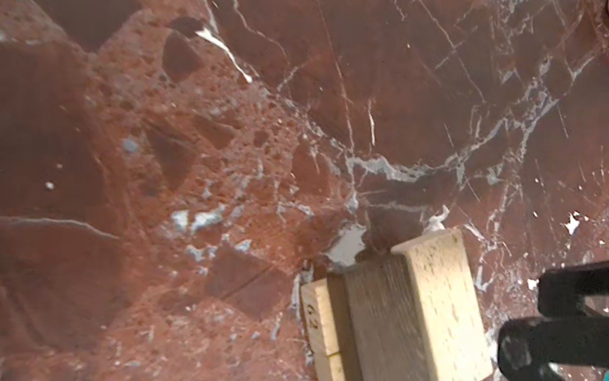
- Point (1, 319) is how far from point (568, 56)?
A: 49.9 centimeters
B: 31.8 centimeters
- B
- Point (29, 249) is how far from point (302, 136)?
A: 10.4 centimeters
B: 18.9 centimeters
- A
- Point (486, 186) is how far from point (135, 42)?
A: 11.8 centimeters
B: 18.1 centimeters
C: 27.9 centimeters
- B
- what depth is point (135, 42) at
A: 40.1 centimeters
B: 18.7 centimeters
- B
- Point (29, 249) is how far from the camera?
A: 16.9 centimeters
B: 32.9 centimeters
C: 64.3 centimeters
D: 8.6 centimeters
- A
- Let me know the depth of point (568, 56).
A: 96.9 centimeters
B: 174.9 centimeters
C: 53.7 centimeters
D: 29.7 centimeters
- D
